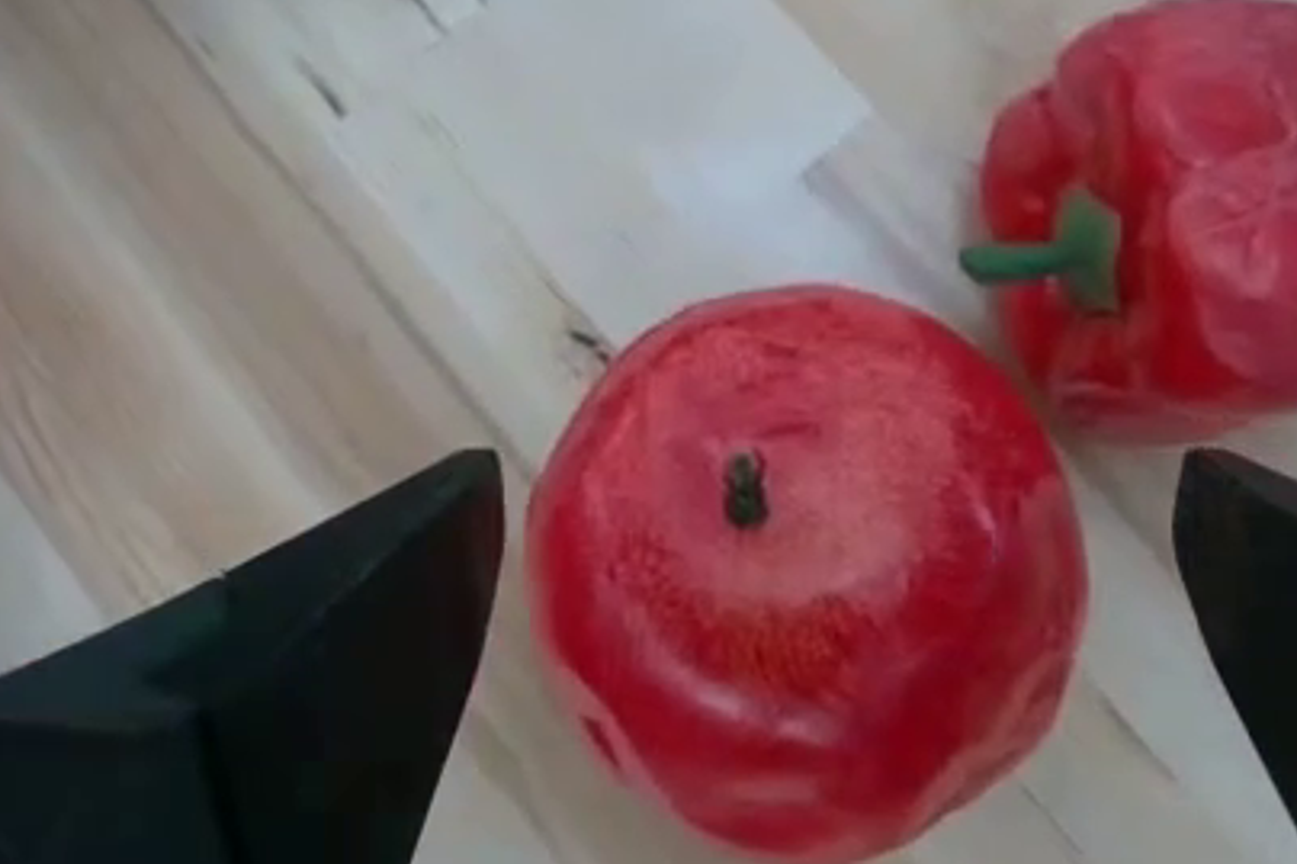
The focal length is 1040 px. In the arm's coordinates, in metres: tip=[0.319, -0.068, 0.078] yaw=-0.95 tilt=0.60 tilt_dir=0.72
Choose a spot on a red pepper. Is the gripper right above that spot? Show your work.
Red pepper: at (1266, 216)
Going straight down, the gripper lands at: (841, 498)
Offset right in the picture ≈ 0.056 m
Offset up in the picture ≈ 0.036 m
Picture right, in the arm's axes = (cos(yaw), sin(yaw)) = (cos(-0.95), sin(-0.95)) = (0.582, -0.813)
Picture up, in the arm's axes = (-sin(yaw), cos(yaw)) = (0.813, 0.582)
Move = offset right * picture right + offset up * picture up = 0.056 * (0.582, -0.813) + 0.036 * (0.813, 0.582) = (0.062, -0.025) m
New position = tip + move = (0.319, -0.068) + (0.062, -0.025) = (0.381, -0.093) m
Distance to move = sqrt(0.062^2 + (-0.025)^2) = 0.067 m
Lined up (within 0.02 m)? 0.067 >= 0.02, so no
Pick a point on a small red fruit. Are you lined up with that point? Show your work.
Small red fruit: at (810, 550)
Going straight down, the gripper lands at: (841, 498)
Offset right in the picture ≈ -0.004 m
Offset up in the picture ≈ -0.006 m
Picture right, in the arm's axes = (cos(yaw), sin(yaw)) = (cos(-0.95), sin(-0.95)) = (0.582, -0.813)
Picture up, in the arm's axes = (-sin(yaw), cos(yaw)) = (0.813, 0.582)
Move = offset right * picture right + offset up * picture up = -0.004 * (0.582, -0.813) + (-0.006) * (0.813, 0.582) = (-0.007, 0.000) m
New position = tip + move = (0.319, -0.068) + (-0.007, 0.000) = (0.312, -0.068) m
Distance to move = sqrt((-0.007)^2 + 0.000^2) = 0.007 m
Lined up (within 0.02 m)? 0.007 < 0.02, so yes
